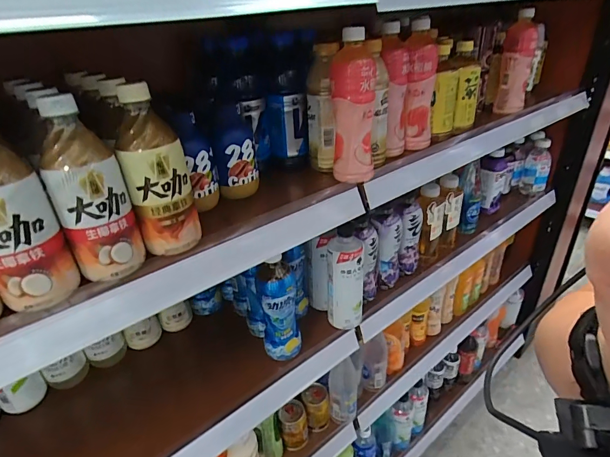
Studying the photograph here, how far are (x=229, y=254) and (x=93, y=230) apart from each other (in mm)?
145

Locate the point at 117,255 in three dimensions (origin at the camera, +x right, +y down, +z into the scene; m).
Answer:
(-0.195, 0.028, 0.396)

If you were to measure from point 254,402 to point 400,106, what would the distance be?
0.542 meters

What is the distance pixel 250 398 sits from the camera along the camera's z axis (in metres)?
0.613

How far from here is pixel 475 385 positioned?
4.115ft

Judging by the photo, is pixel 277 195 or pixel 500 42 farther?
pixel 500 42

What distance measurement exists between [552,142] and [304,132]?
84.6cm

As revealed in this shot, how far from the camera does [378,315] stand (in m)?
0.764

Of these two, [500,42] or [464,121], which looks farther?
[500,42]

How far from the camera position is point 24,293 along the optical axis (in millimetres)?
355

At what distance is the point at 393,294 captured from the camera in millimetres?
794

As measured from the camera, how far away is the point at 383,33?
1.946 ft

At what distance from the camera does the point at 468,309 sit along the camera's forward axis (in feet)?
3.745

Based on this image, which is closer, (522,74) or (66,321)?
(66,321)

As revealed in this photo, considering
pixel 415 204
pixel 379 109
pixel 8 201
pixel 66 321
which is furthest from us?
pixel 415 204

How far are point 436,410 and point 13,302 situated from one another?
3.930 ft

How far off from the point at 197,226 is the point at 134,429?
0.515 m

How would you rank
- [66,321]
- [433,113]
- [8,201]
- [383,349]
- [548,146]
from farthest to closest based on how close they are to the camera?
[548,146] → [383,349] → [433,113] → [66,321] → [8,201]

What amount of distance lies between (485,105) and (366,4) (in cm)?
57.2

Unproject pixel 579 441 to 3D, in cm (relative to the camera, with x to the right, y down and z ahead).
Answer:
(10.8, 8.3, 14.9)

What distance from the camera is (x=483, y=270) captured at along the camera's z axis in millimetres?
1140

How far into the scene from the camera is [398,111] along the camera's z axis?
2.109ft

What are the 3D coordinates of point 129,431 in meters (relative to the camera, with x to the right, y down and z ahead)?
(-0.334, 0.386, 0.724)
